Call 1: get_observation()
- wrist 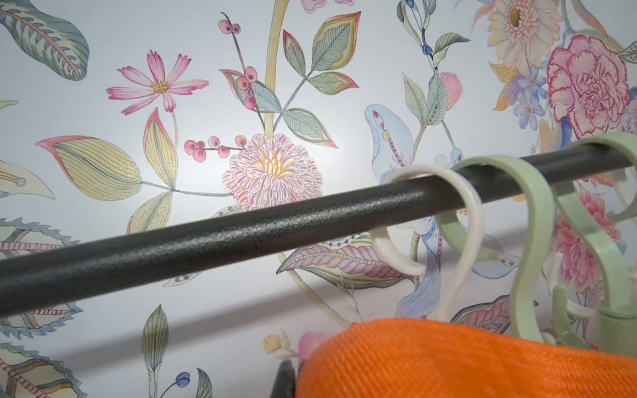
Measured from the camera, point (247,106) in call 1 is 300mm away.
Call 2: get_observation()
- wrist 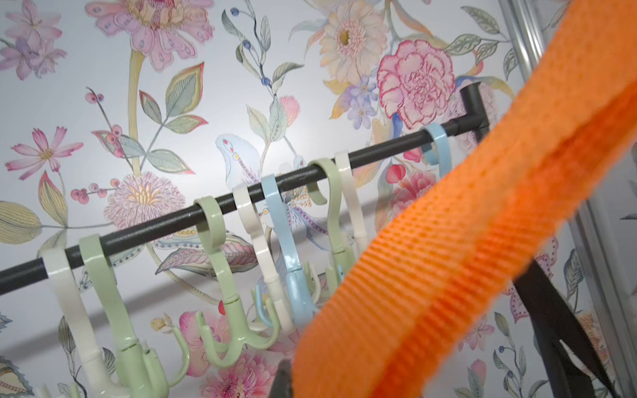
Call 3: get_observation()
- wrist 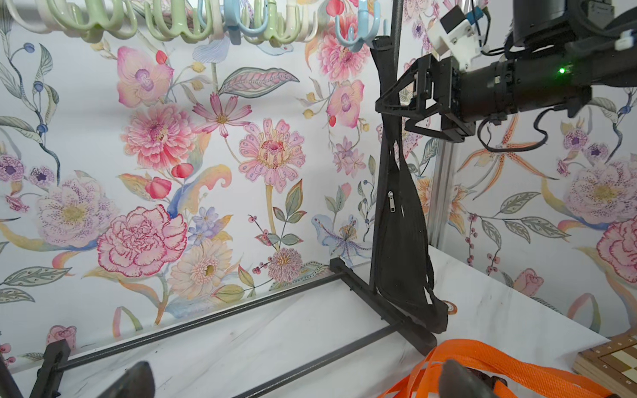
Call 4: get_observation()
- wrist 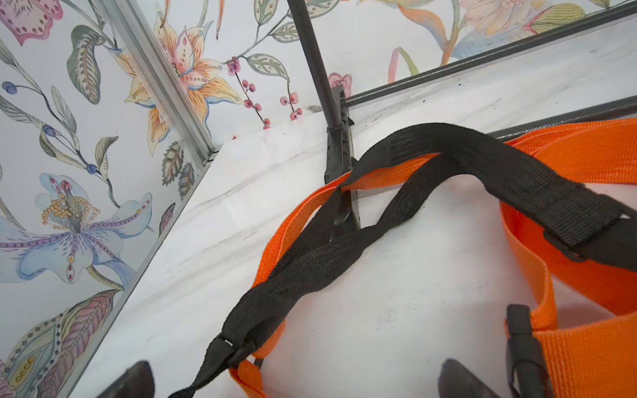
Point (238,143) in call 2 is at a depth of 442mm.
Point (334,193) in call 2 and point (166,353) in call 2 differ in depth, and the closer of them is point (334,193) in call 2.
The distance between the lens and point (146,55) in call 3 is 466mm.
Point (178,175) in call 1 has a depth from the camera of 268mm.
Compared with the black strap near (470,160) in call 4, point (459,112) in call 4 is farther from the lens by 138mm.
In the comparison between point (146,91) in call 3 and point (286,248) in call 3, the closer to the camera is point (146,91) in call 3.
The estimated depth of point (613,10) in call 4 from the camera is 375mm.
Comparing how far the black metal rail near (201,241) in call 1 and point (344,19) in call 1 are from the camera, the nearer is the black metal rail near (201,241) in call 1.
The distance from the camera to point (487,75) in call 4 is 379mm.
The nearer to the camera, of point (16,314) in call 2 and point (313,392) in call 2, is point (313,392) in call 2.
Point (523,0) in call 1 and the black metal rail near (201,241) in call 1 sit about 559mm from each other.
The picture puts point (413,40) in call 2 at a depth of 557mm.
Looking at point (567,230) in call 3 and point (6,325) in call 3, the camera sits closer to point (6,325) in call 3.
